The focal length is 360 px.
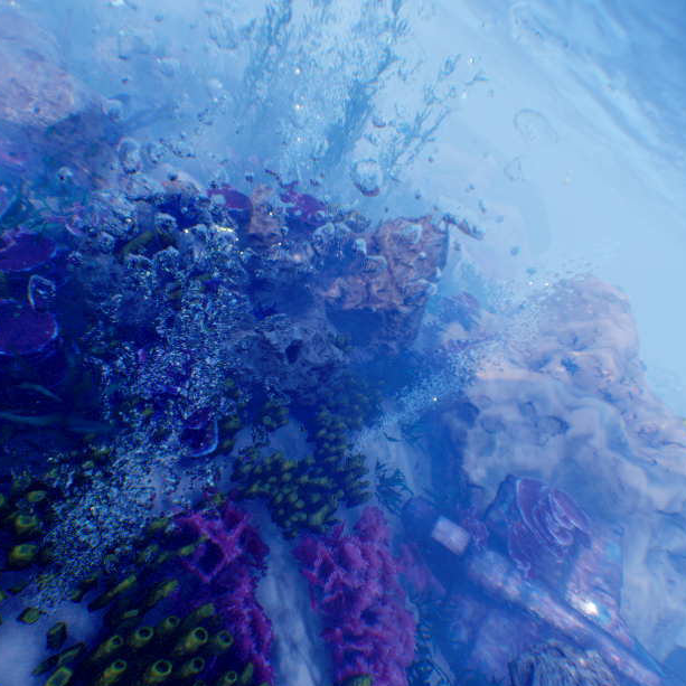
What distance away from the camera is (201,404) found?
489cm

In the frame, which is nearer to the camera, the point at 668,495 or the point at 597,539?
the point at 597,539

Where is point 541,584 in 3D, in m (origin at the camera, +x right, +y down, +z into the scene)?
(4.22, 5.15, 7.69)

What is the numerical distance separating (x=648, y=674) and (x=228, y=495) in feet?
26.9

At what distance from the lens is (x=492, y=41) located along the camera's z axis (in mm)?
32851

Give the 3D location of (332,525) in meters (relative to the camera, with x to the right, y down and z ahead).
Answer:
(-0.17, 3.07, 6.05)

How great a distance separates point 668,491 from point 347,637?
8.94 metres

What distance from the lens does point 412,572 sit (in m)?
8.54

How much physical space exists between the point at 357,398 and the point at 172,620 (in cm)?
600

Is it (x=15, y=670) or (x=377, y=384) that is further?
(x=377, y=384)

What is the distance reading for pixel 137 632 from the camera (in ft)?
10.1

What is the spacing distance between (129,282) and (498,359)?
32.9 feet

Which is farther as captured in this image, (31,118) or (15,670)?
(31,118)

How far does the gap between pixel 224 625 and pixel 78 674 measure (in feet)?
4.08

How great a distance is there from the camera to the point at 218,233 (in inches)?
232

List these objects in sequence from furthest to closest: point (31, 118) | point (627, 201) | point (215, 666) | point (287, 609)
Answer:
point (627, 201), point (31, 118), point (287, 609), point (215, 666)

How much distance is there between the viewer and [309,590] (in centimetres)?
544

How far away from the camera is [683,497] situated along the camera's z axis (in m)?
9.15

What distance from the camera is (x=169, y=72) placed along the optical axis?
15037 mm

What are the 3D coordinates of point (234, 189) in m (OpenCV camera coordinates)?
(-2.30, -3.25, 7.55)

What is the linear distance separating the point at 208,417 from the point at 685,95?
23928mm

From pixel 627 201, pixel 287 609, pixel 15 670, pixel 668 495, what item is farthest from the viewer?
pixel 627 201

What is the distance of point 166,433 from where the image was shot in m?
4.79
